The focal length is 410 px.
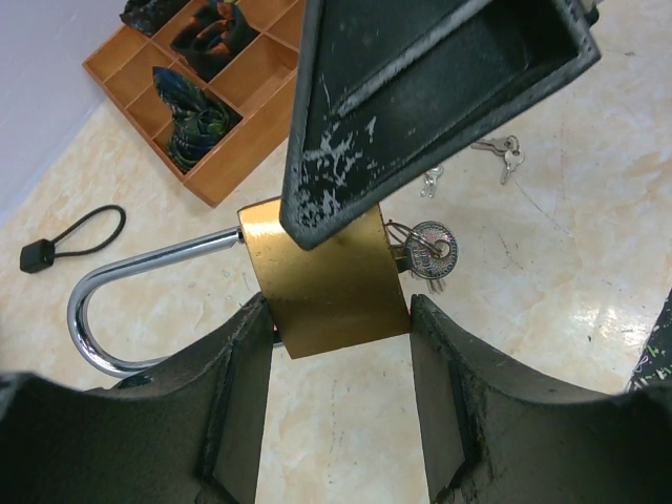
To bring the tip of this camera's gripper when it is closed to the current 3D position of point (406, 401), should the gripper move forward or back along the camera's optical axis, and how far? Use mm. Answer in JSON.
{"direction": "forward", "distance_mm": 130}

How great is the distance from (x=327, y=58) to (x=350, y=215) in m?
0.037

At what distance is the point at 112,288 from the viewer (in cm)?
42.8

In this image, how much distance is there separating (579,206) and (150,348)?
14.88 inches

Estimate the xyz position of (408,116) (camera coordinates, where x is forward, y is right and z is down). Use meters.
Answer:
(0.096, 0.016, -0.032)

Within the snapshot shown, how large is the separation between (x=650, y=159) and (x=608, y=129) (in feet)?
0.122

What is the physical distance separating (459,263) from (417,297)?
6.96 inches

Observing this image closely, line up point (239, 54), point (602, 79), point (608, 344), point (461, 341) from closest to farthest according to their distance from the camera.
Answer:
point (461, 341) < point (608, 344) < point (602, 79) < point (239, 54)

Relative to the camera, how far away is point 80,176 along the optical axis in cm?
53.8

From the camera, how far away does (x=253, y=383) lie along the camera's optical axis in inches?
4.37

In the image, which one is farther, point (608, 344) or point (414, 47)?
point (608, 344)

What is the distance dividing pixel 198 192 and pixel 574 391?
38.4 centimetres

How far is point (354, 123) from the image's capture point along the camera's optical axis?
0.097 m

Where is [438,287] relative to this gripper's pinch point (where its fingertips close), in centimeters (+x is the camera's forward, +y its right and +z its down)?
(15.5, 7.1, 0.6)

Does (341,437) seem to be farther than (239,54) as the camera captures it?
No

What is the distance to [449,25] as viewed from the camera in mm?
87

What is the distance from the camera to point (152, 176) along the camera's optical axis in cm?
48.0

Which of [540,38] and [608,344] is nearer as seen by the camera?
[540,38]

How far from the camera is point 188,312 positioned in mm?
379

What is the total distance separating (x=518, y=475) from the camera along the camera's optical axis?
2.40 inches

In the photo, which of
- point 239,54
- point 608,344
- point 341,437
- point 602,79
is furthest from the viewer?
point 239,54

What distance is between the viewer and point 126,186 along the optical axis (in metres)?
0.492

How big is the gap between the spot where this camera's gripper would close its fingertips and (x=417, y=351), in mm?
32

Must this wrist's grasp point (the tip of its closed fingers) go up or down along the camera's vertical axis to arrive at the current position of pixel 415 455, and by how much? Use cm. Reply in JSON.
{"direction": "down", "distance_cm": 11.2}

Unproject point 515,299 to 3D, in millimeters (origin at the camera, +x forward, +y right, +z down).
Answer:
(281, 120, 32)

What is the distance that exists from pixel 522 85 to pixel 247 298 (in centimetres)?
30.9

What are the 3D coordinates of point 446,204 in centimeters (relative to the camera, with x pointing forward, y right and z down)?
(32.9, 8.5, -3.9)
